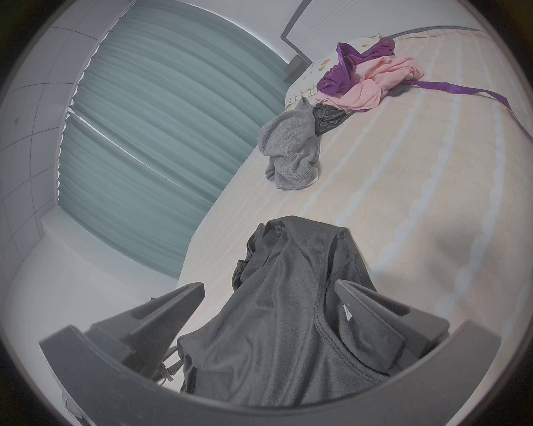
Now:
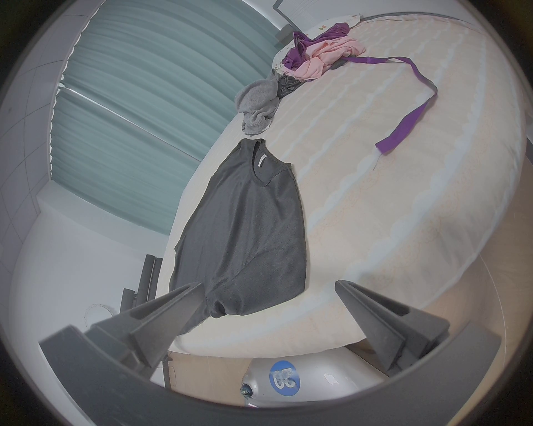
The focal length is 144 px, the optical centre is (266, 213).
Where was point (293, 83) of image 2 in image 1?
[335, 114]
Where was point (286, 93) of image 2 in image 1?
[327, 128]
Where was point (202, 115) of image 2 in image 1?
[212, 155]
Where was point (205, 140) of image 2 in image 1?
[215, 181]
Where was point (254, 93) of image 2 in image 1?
[286, 127]
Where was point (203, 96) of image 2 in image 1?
[213, 134]
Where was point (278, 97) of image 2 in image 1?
[316, 134]
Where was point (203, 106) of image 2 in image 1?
[212, 145]
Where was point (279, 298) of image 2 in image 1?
out of view
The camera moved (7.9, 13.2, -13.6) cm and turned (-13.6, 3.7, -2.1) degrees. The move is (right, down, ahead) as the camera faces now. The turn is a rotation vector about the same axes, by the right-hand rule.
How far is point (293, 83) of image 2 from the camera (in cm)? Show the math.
Same point in image 1: (335, 114)
Lens distortion: too large to triangulate
Depth ≈ 38.0 cm
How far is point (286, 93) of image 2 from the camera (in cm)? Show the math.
Same point in image 1: (327, 128)
Lens distortion: too large to triangulate
Depth ≈ 40.8 cm
